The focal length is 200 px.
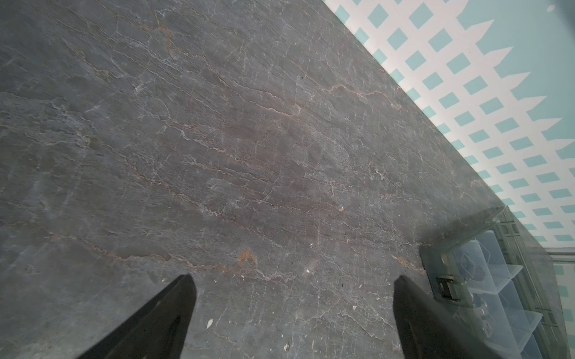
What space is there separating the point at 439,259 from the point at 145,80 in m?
0.438

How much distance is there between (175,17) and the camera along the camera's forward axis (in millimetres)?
244

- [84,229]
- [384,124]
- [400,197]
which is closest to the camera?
[84,229]

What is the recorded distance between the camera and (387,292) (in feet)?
0.902

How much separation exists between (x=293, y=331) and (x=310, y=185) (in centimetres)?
15.2

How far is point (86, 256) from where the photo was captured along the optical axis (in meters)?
0.153

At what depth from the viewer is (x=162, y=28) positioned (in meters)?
0.232

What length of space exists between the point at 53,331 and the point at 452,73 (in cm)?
65.3

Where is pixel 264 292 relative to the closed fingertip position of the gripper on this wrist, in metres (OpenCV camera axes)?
(-0.027, 0.062, 0.109)

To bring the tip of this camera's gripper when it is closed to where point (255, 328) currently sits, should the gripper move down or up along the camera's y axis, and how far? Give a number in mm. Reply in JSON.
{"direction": "down", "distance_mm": 87}

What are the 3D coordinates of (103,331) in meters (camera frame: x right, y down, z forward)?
(-0.137, 0.108, 0.146)

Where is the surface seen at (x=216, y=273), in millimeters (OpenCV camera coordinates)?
(-70, 88, 189)

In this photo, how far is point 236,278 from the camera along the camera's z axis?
7.71 inches

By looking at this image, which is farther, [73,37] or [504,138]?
[504,138]

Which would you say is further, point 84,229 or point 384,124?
point 384,124

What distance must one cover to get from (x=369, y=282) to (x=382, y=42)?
45.4cm

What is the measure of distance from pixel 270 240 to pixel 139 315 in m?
0.156

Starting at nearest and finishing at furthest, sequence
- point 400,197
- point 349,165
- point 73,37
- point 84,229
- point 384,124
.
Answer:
1. point 84,229
2. point 73,37
3. point 349,165
4. point 400,197
5. point 384,124

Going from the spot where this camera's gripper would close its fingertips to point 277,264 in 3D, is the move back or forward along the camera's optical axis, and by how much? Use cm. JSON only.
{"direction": "forward", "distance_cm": 12.4}

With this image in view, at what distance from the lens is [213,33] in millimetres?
263

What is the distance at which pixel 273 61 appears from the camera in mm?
298

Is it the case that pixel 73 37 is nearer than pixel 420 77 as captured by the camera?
Yes

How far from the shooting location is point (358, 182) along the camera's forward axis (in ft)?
1.012

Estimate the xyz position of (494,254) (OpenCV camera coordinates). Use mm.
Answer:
(342, 128, 338)

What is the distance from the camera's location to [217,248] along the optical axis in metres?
0.195

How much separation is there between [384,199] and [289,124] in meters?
0.190

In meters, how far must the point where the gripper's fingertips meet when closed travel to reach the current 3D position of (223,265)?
0.123
